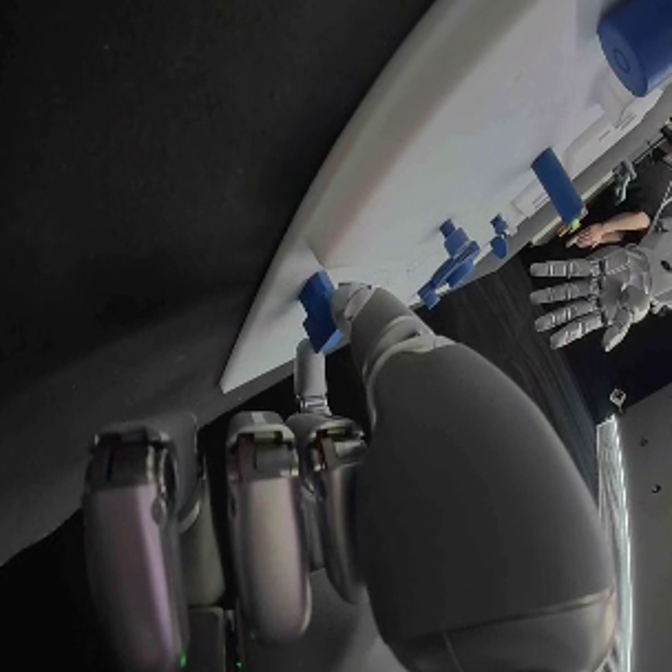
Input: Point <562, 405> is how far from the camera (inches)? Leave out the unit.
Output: 63.7
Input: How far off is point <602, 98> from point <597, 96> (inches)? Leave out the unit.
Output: 0.2
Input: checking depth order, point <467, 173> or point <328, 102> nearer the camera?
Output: point <328, 102>
